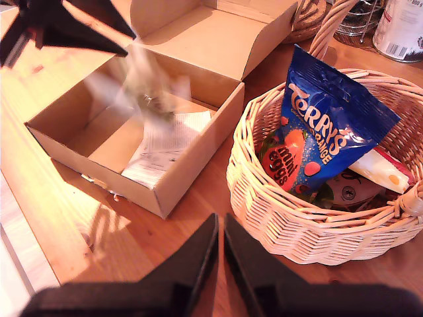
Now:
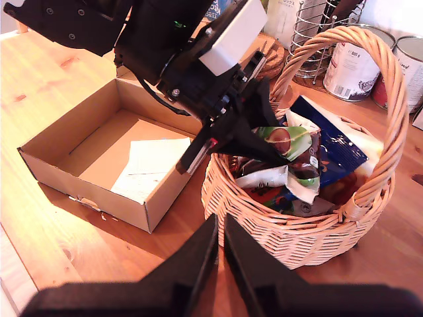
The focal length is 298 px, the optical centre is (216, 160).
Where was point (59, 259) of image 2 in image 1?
[77, 244]
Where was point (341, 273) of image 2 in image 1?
[392, 268]
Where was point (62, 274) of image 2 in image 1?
[80, 260]
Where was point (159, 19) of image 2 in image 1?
moved
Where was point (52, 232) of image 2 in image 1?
[70, 214]
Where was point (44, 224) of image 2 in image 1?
[62, 205]
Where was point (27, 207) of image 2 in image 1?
[45, 187]
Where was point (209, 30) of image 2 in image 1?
out of view
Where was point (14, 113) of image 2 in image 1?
[31, 87]
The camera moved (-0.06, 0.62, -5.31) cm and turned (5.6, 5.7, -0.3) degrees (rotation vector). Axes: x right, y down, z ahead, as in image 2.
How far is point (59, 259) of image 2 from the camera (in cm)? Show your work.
In image 1: (77, 244)
Lens distortion: small
With the camera's turn undone = (77, 244) rotated by (-5.6, -5.7, 0.3) degrees = (33, 281)
Parallax in x = 33 − 59 = -26 px
Pixels from centre = 33 − 216 = -183 px
Depth = (focal length × move right − pixels from centre × move ahead) / parallax = (298 × (-0.06) − (-183) × (-5.31)) / (-26) = (-17.88 − 971.73) / (-26) = -989.61 / (-26) = 38.1 cm
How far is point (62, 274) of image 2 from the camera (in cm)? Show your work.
In image 1: (80, 260)
Lens distortion: small
With the camera's turn undone = (80, 260) rotated by (-5.6, -5.7, 0.3) degrees = (35, 299)
Parallax in x = 35 − 62 = -27 px
Pixels from centre = 35 − 216 = -181 px
Depth = (focal length × move right − pixels from centre × move ahead) / parallax = (298 × (-0.06) − (-181) × (-5.31)) / (-27) = (-17.88 − 961.11) / (-27) = -978.99 / (-27) = 36.3 cm
